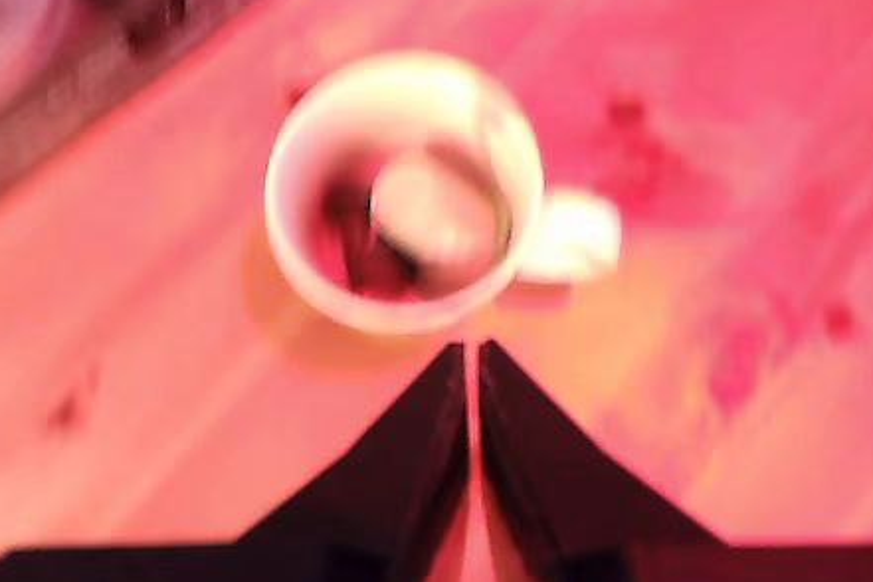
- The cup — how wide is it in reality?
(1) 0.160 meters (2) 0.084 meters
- (2)
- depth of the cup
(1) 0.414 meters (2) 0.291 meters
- (2)
